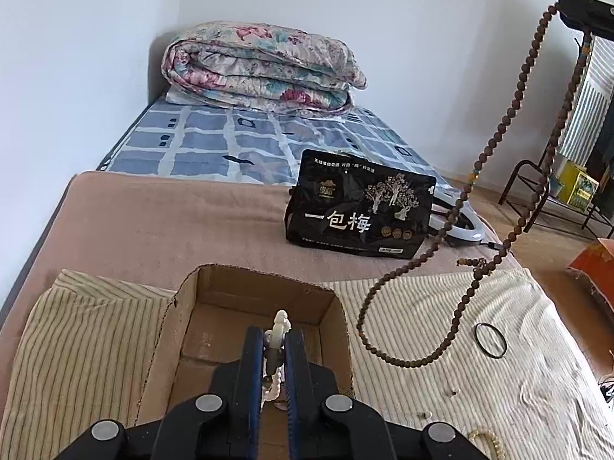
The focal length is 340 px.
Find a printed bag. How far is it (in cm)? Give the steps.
Position in the image: (359, 207)
Edges: (351, 252), (367, 160)
Apparent size = sqrt((367 - 351)**2 + (252 - 160)**2) = 93 px
True size ~ 15.0 cm
Depth = focal length * true size / apparent size = 340 * 15.0 / 93 = 54.8 cm
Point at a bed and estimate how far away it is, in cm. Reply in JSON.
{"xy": [162, 214], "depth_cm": 52.2}
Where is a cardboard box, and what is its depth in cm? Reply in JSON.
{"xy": [173, 344], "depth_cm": 30.9}
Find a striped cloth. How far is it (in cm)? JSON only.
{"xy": [70, 344], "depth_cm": 30.4}
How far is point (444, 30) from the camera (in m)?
1.321
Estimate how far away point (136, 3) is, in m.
0.631
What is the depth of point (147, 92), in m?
1.001
